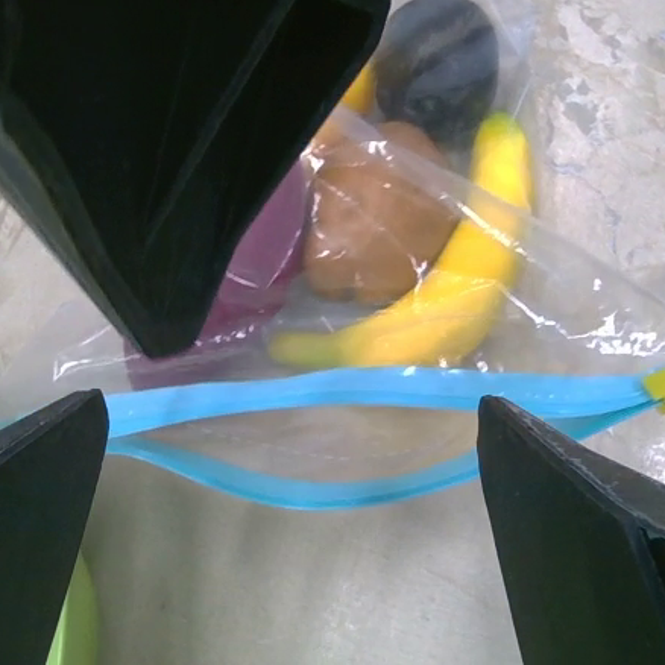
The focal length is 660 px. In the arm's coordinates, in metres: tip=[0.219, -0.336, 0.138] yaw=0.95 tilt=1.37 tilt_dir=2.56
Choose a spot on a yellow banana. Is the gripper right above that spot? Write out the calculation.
Yellow banana: pixel (427, 331)
Where the gripper would land: (351, 526)
Gap right in the image ≈ 0.034 m
Gap up in the image ≈ 0.074 m
Image right, in the arm's axes = (cos(yaw), sin(yaw)) = (cos(0.95), sin(0.95)) = (0.582, 0.813)
Image up, in the arm's axes = (-sin(yaw), cos(yaw)) = (-0.813, 0.582)
Move = gap right * image right + gap up * image up = 0.034 * (0.582, 0.813) + 0.074 * (-0.813, 0.582) = (-0.040, 0.071) m
Goal = tip + move = (0.219, -0.336) + (-0.040, 0.071) = (0.179, -0.265) m
Length of the move = sqrt((-0.040)^2 + 0.071^2) = 0.081 m
Lined up (within 0.02 m)? 0.081 >= 0.02, so no
